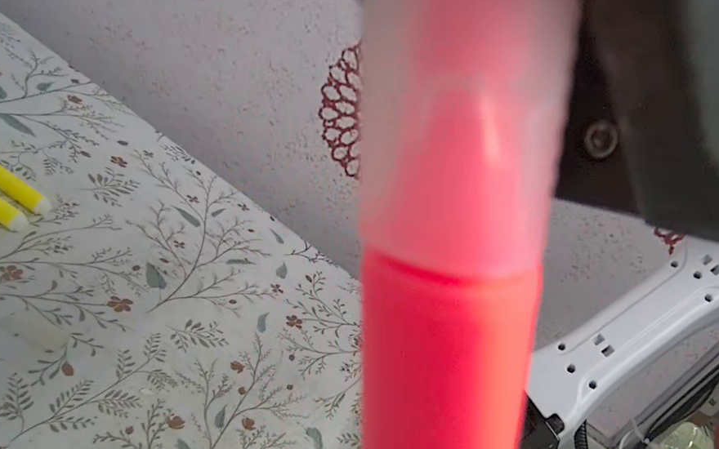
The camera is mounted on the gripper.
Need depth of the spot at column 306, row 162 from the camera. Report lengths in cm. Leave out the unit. 74.6
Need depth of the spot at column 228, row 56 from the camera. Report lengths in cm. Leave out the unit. 74.4
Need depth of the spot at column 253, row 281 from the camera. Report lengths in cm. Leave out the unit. 59.1
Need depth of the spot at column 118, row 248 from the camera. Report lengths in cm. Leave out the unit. 53.0
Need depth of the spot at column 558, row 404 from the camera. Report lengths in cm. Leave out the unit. 36.5
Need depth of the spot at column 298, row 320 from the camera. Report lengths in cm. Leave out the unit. 57.9
